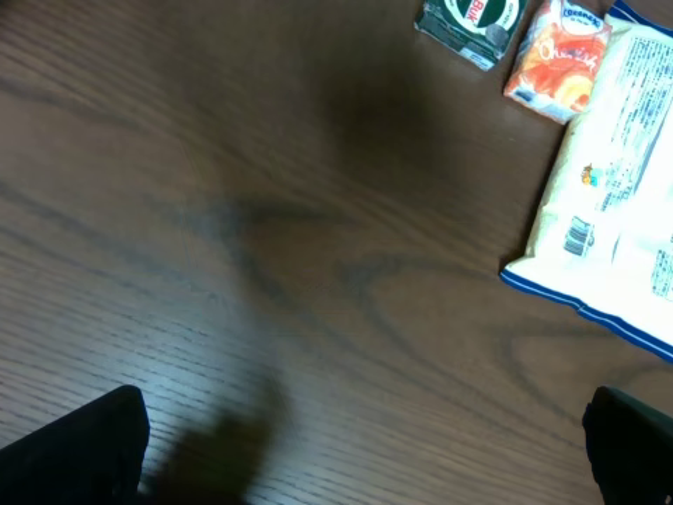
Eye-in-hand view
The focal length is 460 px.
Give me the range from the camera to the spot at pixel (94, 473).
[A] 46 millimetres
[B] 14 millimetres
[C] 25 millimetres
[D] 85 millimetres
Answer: D
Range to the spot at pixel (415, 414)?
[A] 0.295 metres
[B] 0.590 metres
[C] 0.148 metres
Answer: A
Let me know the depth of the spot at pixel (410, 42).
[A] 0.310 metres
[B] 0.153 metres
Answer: A
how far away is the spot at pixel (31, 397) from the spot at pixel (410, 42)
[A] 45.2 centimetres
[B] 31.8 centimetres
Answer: B
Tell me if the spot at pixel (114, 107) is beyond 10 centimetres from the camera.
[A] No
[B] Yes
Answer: B
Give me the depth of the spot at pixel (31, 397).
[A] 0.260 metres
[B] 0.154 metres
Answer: A
